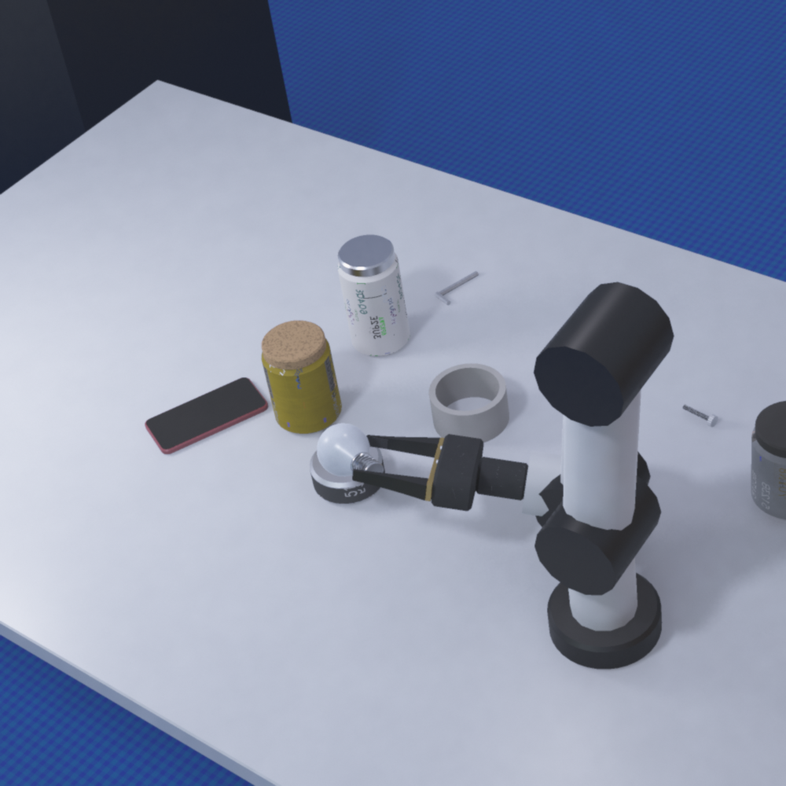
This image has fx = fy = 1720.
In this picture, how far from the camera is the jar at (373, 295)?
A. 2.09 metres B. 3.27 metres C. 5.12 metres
A. 2.09 metres
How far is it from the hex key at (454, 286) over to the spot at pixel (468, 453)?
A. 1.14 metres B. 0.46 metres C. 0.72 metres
B. 0.46 metres
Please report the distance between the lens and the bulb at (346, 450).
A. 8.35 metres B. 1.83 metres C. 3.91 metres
B. 1.83 metres
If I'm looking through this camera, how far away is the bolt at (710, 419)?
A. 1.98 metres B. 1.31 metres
A. 1.98 metres
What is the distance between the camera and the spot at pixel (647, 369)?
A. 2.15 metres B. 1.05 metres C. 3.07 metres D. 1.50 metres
D. 1.50 metres
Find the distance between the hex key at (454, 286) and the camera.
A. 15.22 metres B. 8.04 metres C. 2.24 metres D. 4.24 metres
C. 2.24 metres
